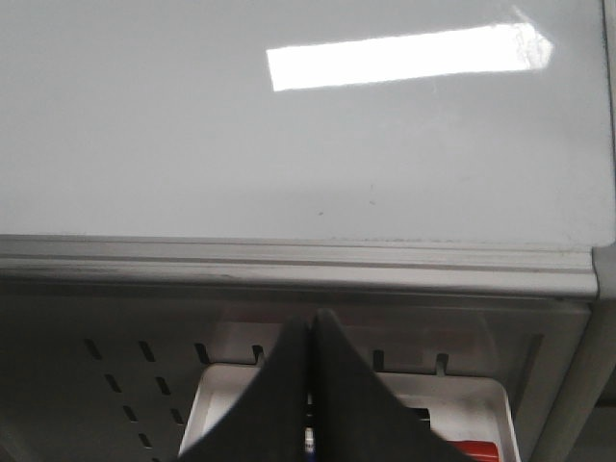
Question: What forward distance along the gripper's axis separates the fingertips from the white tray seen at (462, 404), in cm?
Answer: 15.3 centimeters

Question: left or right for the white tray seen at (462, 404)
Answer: Right

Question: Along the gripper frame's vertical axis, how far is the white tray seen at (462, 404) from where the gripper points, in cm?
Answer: 15.4 centimeters down

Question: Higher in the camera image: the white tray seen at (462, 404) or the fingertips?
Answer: The fingertips

